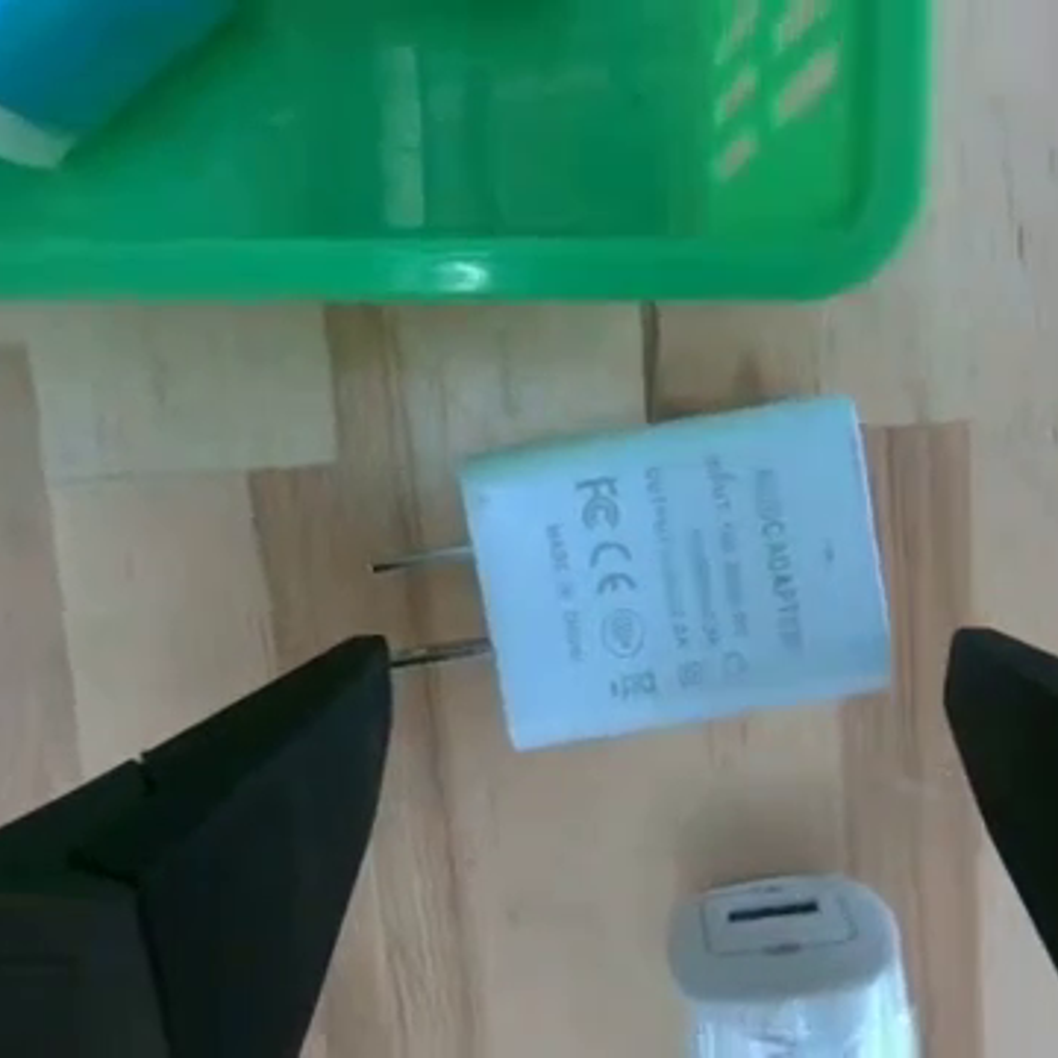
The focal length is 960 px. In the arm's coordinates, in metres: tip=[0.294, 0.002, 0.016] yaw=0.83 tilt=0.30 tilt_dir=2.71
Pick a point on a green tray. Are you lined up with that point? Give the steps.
Green tray: at (548, 271)
Spot straight below the gripper: (694, 683)
Offset right in the picture ≈ -0.012 m
Offset up in the picture ≈ 0.041 m
Picture right, in the arm's axes = (cos(yaw), sin(yaw)) = (cos(0.83), sin(0.83)) = (0.675, 0.738)
Picture up, in the arm's axes = (-sin(yaw), cos(yaw)) = (-0.738, 0.675)
Move = offset right · picture right + offset up · picture up = -0.012 · (0.675, 0.738) + 0.041 · (-0.738, 0.675) = (-0.038, 0.019) m
Target = tip + move = (0.294, 0.002) + (-0.038, 0.019) = (0.256, 0.021) m
Distance to move = √((-0.038)² + 0.019²) = 0.042 m
Lined up (within 0.02 m)? 0.042 ≥ 0.02, so no
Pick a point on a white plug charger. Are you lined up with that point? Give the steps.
White plug charger: at (680, 574)
Spot straight below the gripper: (694, 683)
Offset right in the picture ≈ -0.002 m
Offset up in the picture ≈ 0.013 m
Picture right, in the arm's axes = (cos(yaw), sin(yaw)) = (cos(0.83), sin(0.83)) = (0.675, 0.738)
Picture up, in the arm's axes = (-sin(yaw), cos(yaw)) = (-0.738, 0.675)
Move = offset right · picture right + offset up · picture up = -0.002 · (0.675, 0.738) + 0.013 · (-0.738, 0.675) = (-0.011, 0.007) m
Target = tip + move = (0.294, 0.002) + (-0.011, 0.007) = (0.283, 0.009) m
Distance to move = √((-0.011)² + 0.007²) = 0.013 m
Lined up (within 0.02 m)? 0.013 < 0.02, so yes
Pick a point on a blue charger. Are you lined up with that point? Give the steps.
Blue charger: at (19, 72)
Spot straight below the gripper: (694, 683)
Offset right in the picture ≈ -0.076 m
Offset up in the picture ≈ 0.070 m
Picture right, in the arm's axes = (cos(yaw), sin(yaw)) = (cos(0.83), sin(0.83)) = (0.675, 0.738)
Picture up, in the arm's axes = (-sin(yaw), cos(yaw)) = (-0.738, 0.675)
Move = offset right · picture right + offset up · picture up = -0.076 · (0.675, 0.738) + 0.070 · (-0.738, 0.675) = (-0.103, -0.009) m
Target = tip + move = (0.294, 0.002) + (-0.103, -0.009) = (0.191, -0.007) m
Distance to move = √((-0.103)² + (-0.009)²) = 0.103 m
Lined up (within 0.02 m)? 0.103 ≥ 0.02, so no
